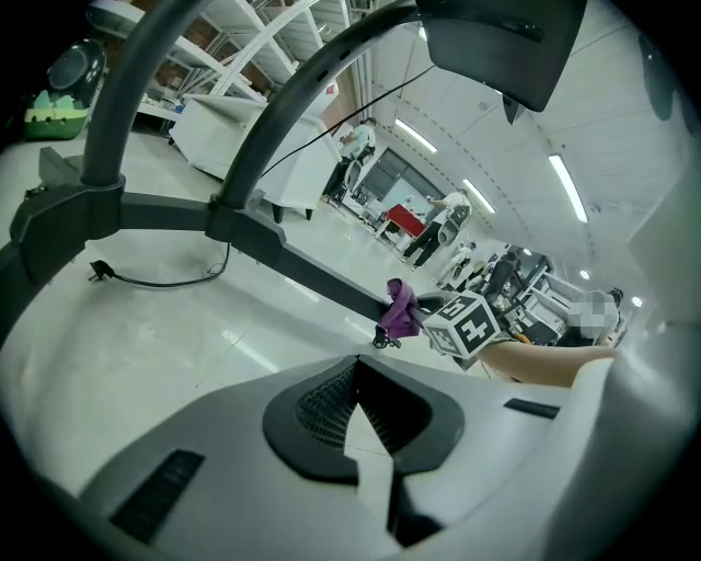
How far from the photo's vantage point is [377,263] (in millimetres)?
1304

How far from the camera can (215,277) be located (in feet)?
0.848

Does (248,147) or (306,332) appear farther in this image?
(306,332)

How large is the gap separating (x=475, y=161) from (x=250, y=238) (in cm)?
475.1

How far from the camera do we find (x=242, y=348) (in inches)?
8.20

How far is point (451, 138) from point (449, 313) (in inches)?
181.01

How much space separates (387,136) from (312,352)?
256.46 inches

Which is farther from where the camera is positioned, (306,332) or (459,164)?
(459,164)

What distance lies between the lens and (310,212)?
980 millimetres

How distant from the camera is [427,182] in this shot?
5.098m

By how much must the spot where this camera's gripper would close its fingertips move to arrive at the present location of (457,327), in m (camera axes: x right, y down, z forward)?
(0.125, 0.013, 0.077)

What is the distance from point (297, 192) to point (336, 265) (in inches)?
14.78

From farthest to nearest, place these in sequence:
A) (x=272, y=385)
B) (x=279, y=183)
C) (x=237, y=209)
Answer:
(x=279, y=183) → (x=237, y=209) → (x=272, y=385)

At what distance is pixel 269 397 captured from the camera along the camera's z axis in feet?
0.185

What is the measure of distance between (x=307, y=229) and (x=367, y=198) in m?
5.201

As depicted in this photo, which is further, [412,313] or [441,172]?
[441,172]

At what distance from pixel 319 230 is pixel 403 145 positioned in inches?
225.94

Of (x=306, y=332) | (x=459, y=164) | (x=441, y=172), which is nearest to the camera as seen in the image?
(x=306, y=332)

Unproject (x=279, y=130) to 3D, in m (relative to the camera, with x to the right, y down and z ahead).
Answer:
(-0.105, -0.205, 0.178)

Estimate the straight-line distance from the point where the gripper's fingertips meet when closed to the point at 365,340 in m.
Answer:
0.328

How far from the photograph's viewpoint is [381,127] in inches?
172.78

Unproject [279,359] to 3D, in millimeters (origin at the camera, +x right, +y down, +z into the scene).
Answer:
(-119, 137, 237)

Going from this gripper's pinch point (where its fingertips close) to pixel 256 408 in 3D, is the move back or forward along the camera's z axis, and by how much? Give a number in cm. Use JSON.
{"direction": "back", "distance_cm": 6.1}

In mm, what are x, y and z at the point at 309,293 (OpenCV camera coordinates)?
(-115, 46, 418)

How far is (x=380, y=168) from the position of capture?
5052 millimetres

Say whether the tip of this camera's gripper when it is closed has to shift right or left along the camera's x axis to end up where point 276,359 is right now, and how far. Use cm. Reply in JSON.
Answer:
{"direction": "left", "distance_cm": 13.1}

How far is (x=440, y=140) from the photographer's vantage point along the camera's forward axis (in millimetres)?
3138
